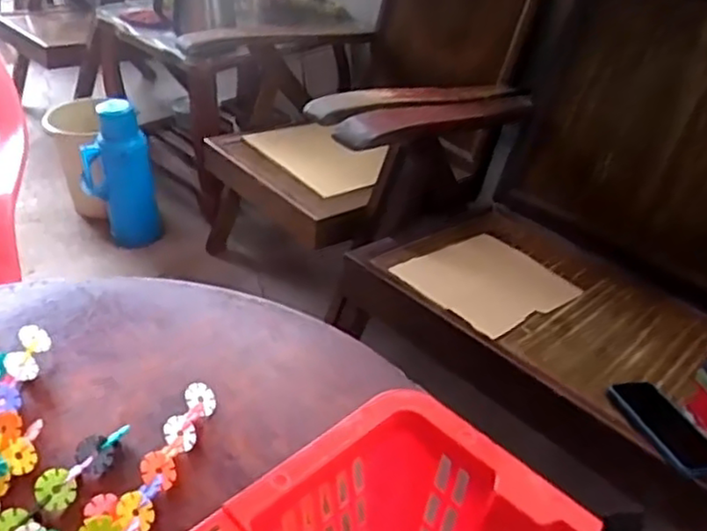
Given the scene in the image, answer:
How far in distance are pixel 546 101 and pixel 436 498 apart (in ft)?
3.44

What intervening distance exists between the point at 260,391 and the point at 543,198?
851 millimetres

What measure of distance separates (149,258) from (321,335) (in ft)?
3.44

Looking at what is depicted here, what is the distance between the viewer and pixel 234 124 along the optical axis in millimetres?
1889

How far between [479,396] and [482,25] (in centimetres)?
76.9

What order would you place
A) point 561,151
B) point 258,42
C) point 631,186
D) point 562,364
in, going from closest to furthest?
point 562,364 < point 631,186 < point 561,151 < point 258,42

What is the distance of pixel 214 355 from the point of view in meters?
0.67

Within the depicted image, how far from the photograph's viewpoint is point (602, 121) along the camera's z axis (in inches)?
48.32

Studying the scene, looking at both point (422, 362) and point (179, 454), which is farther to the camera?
point (422, 362)

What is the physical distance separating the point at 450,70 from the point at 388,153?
29.7 centimetres

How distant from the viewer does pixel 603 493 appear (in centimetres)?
92.2

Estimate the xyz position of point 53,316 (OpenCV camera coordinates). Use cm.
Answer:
(-31.7, 5.4, 71.8)

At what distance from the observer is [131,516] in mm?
525

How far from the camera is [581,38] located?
1.22 metres

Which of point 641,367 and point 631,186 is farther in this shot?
point 631,186

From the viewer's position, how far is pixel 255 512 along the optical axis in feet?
1.23

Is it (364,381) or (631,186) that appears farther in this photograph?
(631,186)

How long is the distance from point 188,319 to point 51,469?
0.717 ft

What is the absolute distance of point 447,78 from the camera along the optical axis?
1.45m

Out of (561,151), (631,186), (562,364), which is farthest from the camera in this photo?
(561,151)

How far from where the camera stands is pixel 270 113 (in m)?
1.57

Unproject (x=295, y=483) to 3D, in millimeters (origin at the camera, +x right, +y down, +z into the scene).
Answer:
(-33, 125, 392)

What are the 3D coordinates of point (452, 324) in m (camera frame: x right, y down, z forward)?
(0.151, 0.090, 1.046)
